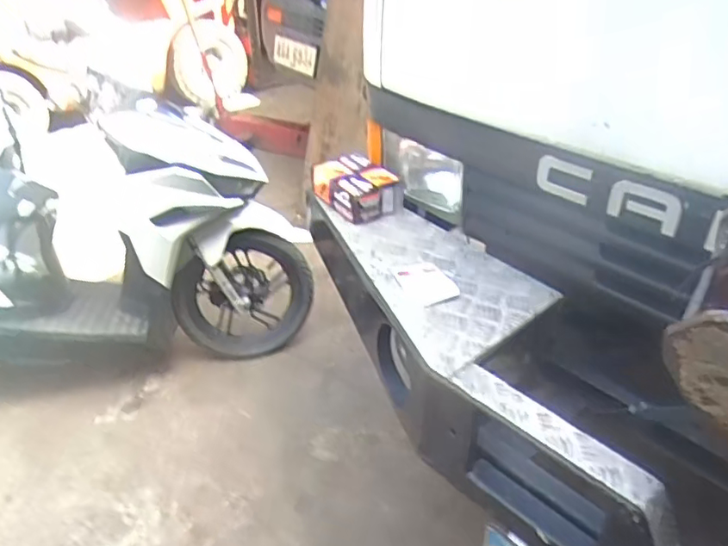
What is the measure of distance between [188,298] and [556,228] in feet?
3.756

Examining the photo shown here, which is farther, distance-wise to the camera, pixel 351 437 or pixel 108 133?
pixel 351 437

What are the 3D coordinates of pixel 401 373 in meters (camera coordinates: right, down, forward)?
(0.065, 0.177, 1.026)

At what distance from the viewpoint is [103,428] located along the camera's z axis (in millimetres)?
1670

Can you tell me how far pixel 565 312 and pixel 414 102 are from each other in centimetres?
51.7

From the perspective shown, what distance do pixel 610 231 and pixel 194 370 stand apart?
4.373 feet

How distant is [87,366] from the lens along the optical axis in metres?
1.759

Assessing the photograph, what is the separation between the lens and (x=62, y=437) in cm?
165.0

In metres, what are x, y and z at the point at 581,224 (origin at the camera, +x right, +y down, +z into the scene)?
(0.365, -0.081, 0.974)

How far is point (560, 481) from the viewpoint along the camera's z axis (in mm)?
877

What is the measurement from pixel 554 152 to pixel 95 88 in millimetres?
1118

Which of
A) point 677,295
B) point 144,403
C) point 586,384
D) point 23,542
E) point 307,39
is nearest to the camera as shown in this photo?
point 677,295

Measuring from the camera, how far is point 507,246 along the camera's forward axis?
1.145 m

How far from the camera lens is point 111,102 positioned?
1.448 m

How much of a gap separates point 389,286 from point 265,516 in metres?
0.757

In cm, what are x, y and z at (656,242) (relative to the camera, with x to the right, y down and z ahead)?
(45.7, -4.8, 90.7)

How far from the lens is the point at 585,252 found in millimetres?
1010

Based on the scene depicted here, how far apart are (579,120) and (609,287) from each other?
31.9cm

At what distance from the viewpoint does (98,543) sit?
1386 mm

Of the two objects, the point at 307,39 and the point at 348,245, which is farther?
the point at 307,39

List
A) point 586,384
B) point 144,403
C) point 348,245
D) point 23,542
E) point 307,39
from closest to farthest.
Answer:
point 586,384, point 348,245, point 23,542, point 144,403, point 307,39

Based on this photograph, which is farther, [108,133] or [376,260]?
[108,133]

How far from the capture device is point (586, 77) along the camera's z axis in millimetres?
700
